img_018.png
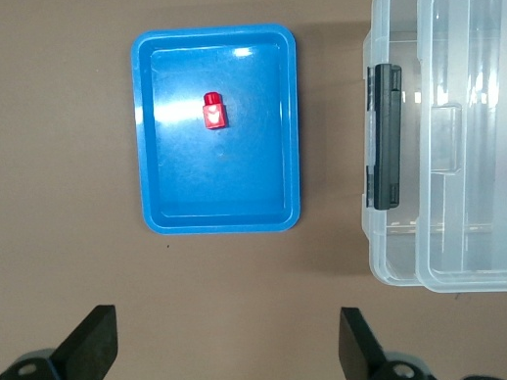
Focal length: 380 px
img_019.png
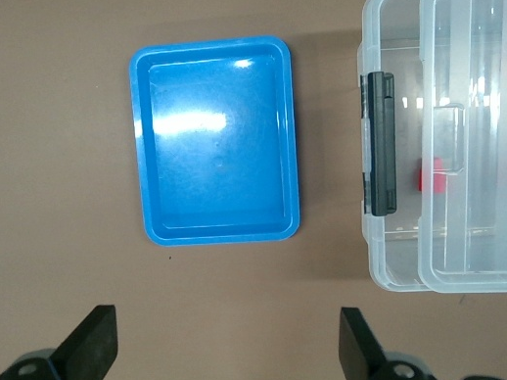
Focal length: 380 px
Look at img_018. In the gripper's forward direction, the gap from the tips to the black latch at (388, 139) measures 31.1 centimeters.
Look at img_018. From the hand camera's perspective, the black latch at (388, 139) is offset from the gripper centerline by 9.3 centimeters up.
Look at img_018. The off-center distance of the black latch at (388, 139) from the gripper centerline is 17.7 centimeters right.
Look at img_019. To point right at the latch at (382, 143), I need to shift 17.1 centimeters right and 8.8 centimeters up.
